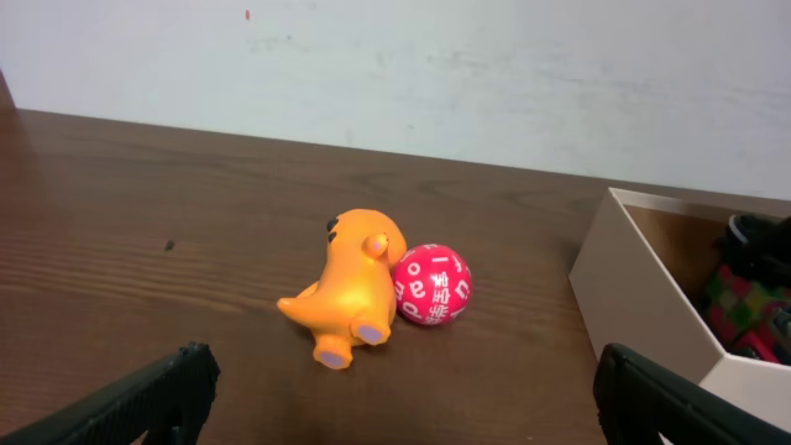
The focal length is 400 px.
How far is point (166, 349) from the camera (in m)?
0.278
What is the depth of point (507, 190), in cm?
55.4
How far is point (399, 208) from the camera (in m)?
0.481
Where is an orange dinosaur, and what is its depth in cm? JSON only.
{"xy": [344, 307], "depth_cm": 25.5}
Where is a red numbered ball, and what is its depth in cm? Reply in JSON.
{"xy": [433, 277], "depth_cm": 29.2}
